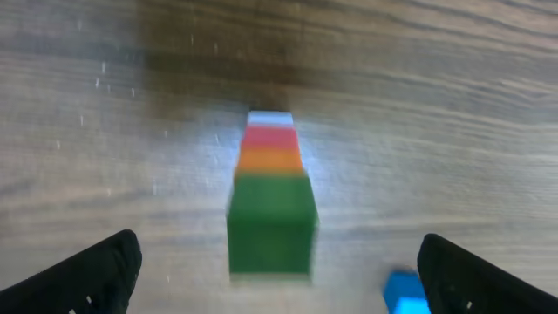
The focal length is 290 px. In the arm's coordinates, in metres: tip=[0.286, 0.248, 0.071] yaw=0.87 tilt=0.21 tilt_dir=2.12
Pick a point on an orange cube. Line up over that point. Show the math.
Orange cube: at (269, 160)
Where the gripper would land: (280, 244)
Offset right in the picture ≈ -0.003 m
Offset up in the picture ≈ 0.022 m
Picture right, in the arm's axes = (cos(yaw), sin(yaw)) = (cos(0.87), sin(0.87)) = (0.645, 0.764)
Picture up, in the arm's axes = (-sin(yaw), cos(yaw)) = (-0.764, 0.645)
Move = offset right × picture right + offset up × picture up = -0.003 × (0.645, 0.764) + 0.022 × (-0.764, 0.645) = (-0.019, 0.012) m
Goal = tip + move = (0.286, 0.248) + (-0.019, 0.012) = (0.267, 0.260) m
Length of the move = √((-0.019)² + 0.012²) = 0.022 m
Lined up before the move (within 0.02 m)? 0.022 ≥ 0.02, so no
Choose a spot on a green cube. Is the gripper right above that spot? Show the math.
Green cube: at (271, 222)
Where the gripper would land: (280, 244)
Offset right in the picture ≈ -0.002 m
Offset up in the picture ≈ 0.017 m
Picture right, in the arm's axes = (cos(yaw), sin(yaw)) = (cos(0.87), sin(0.87)) = (0.645, 0.764)
Picture up, in the arm's axes = (-sin(yaw), cos(yaw)) = (-0.764, 0.645)
Move = offset right × picture right + offset up × picture up = -0.002 × (0.645, 0.764) + 0.017 × (-0.764, 0.645) = (-0.014, 0.009) m
Goal = tip + move = (0.286, 0.248) + (-0.014, 0.009) = (0.272, 0.257) m
Length of the move = √((-0.014)² + 0.009²) = 0.017 m
Lined up (within 0.02 m)? 0.017 < 0.02, so yes
